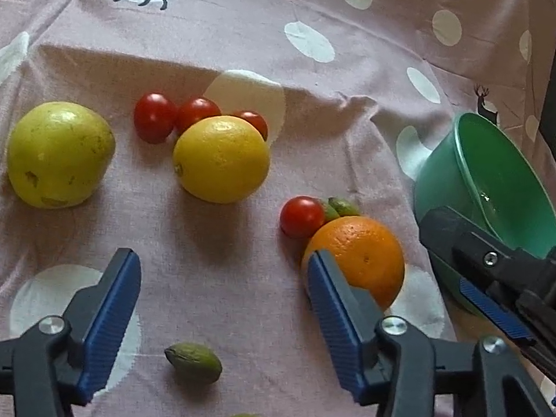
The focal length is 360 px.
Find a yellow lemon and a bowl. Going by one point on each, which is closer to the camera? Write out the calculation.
Yellow lemon: at (220, 157), depth: about 18.6 cm
Bowl: at (504, 204), depth: about 30.6 cm
Depths: 18.6 < 30.6
Closer to the camera: yellow lemon
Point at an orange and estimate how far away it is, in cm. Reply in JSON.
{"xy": [365, 249], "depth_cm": 17.5}
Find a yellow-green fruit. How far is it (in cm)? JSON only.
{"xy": [62, 147], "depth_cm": 14.5}
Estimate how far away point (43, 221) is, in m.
0.166
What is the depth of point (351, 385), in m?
0.070
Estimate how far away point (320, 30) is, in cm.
39.7
